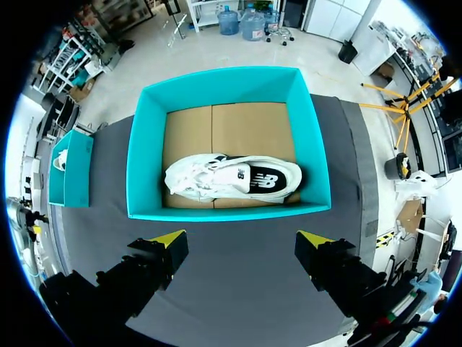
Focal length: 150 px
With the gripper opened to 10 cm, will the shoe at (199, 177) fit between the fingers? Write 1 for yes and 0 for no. 1
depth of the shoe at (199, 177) Maybe 28.3 cm.
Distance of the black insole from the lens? Estimated at 31.3 cm.
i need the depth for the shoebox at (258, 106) Roughly 38.4 cm from the viewpoint.
